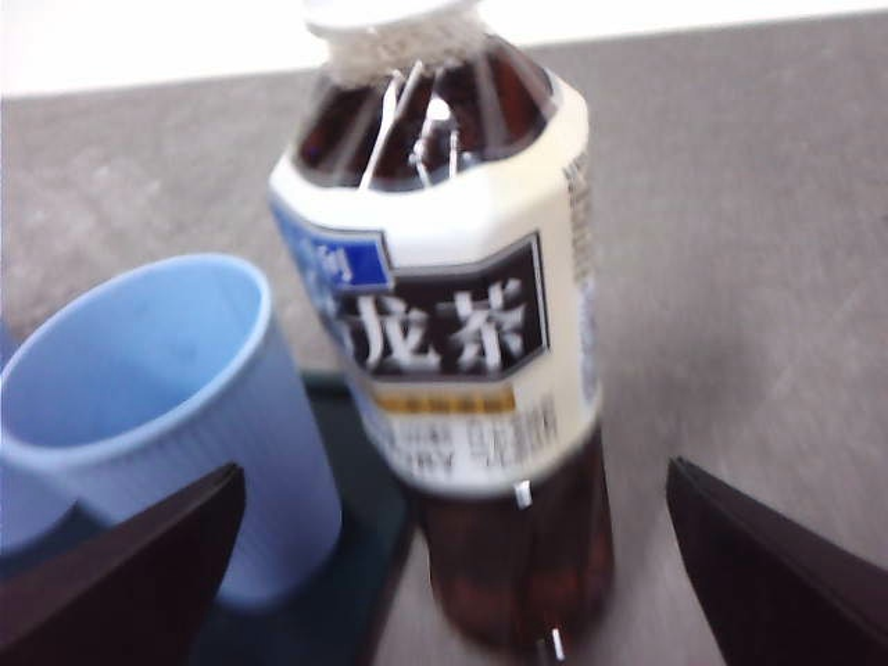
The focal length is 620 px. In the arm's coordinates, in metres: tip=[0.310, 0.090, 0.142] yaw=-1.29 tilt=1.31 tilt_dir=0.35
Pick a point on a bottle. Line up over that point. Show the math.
Bottle: at (458, 333)
Spot straight below the gripper: (460, 481)
Gap right in the picture ≈ 0.008 m
Gap up in the picture ≈ 0.002 m
Picture right, in the arm's axes = (cos(yaw), sin(yaw)) = (cos(-1.29), sin(-1.29)) = (0.277, -0.961)
Picture up, in the arm's axes = (-sin(yaw), cos(yaw)) = (0.961, 0.277)
Move = gap right * picture right + gap up * picture up = 0.008 * (0.277, -0.961) + 0.002 * (0.961, 0.277) = (0.004, -0.007) m
Target = tip + move = (0.310, 0.090) + (0.004, -0.007) = (0.314, 0.083) m
Distance to move = sqrt(0.004^2 + (-0.007)^2) = 0.008 m
Lined up before moving (within 0.02 m)? 0.008 < 0.02, so yes
